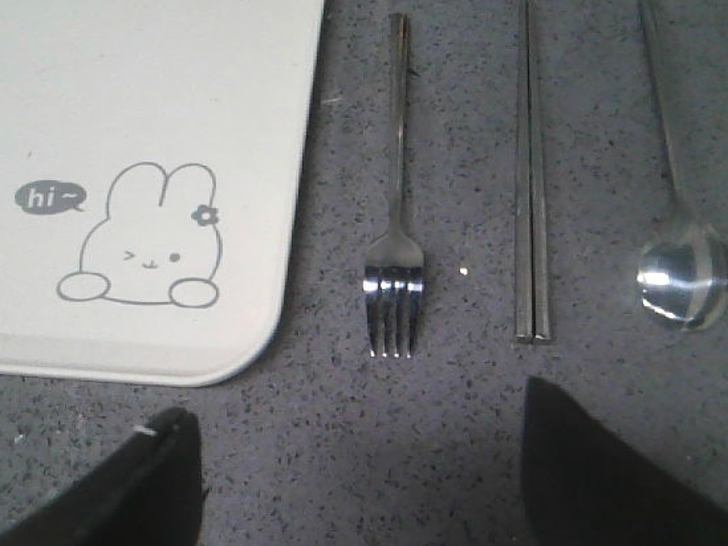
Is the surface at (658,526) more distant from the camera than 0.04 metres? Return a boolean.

true

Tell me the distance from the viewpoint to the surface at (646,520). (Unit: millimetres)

76 millimetres

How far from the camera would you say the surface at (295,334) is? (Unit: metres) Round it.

0.26 metres

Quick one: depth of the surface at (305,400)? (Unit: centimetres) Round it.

25 centimetres

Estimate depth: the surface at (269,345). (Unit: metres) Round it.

0.26 metres

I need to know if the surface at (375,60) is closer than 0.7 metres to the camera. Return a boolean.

true

